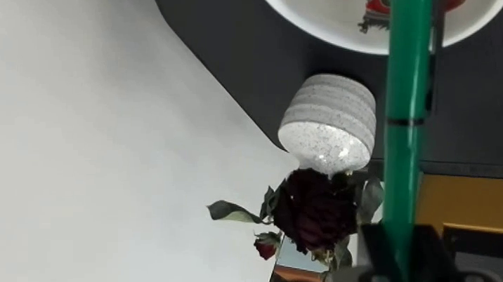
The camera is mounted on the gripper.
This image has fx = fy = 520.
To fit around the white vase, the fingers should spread 7 cm.
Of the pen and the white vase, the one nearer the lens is the pen.
